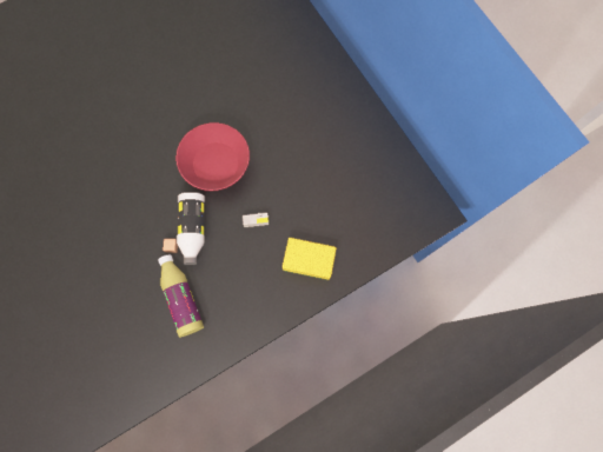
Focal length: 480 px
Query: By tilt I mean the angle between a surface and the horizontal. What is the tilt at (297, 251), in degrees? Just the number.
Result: 0
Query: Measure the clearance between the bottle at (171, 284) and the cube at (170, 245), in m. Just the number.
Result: 0.013
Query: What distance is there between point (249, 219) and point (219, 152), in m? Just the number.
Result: 0.195
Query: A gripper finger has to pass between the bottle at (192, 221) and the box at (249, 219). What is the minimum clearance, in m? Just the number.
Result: 0.090
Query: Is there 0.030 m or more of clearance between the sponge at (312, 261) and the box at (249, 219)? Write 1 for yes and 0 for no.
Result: 1
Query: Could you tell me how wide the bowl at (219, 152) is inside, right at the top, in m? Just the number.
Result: 0.169
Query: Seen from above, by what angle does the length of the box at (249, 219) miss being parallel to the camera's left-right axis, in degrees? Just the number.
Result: 7
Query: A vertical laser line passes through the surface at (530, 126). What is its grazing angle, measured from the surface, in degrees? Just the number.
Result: 0
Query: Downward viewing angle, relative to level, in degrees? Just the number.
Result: 75
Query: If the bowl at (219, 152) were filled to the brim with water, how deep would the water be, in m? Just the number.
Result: 0.045
